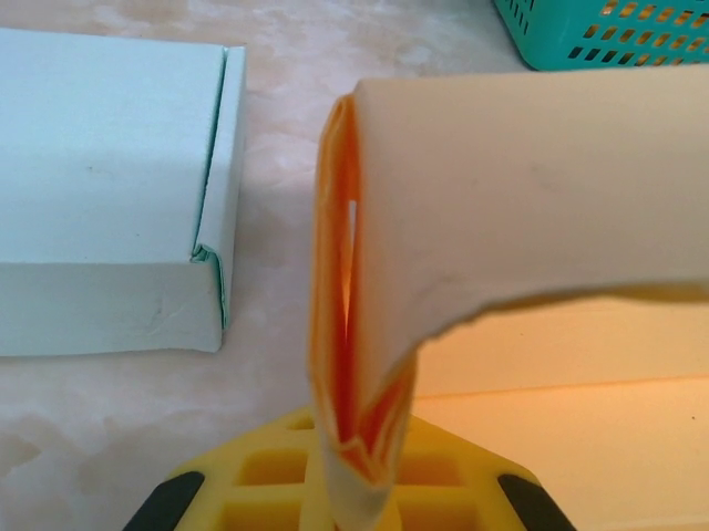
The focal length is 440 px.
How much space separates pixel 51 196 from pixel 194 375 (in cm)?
6.3

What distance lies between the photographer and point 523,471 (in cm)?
6.4

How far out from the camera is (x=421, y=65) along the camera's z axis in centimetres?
25.0

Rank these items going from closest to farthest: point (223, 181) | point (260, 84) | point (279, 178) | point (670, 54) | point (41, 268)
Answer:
point (41, 268) → point (223, 181) → point (279, 178) → point (260, 84) → point (670, 54)

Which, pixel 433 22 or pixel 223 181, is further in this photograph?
pixel 433 22

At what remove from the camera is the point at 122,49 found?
15.1cm

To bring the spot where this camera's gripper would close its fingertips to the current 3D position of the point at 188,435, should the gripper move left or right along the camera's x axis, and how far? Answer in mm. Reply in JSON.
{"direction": "left", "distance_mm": 46}

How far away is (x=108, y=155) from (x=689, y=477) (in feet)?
0.636

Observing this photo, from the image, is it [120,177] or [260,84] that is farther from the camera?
[260,84]

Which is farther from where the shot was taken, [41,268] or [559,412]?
[559,412]

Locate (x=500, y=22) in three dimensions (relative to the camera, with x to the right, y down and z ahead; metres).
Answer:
(0.105, -0.170, 0.297)

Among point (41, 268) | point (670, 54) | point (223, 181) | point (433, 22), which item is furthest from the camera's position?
point (433, 22)

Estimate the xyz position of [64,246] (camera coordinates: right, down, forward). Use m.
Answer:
(-0.067, -0.006, 0.103)

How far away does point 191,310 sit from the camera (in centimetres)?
12.0

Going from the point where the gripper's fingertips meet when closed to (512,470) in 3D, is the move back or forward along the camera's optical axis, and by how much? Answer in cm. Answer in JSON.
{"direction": "back", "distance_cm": 3.0}

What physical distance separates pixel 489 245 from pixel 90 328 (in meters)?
0.113

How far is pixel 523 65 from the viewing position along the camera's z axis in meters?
0.267

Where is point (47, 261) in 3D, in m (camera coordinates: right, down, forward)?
(-0.070, -0.002, 0.100)

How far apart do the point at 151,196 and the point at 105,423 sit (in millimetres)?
65

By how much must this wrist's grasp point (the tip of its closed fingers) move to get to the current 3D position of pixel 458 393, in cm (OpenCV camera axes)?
(3.5, 0.5, 4.5)

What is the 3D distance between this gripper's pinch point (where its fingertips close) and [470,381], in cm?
5.6

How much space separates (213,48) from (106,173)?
7.1 centimetres

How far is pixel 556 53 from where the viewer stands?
24.5 cm

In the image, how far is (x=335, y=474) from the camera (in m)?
0.061

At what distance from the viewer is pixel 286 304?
15.1cm

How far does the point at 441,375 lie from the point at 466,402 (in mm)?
14

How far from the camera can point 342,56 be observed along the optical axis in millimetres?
245
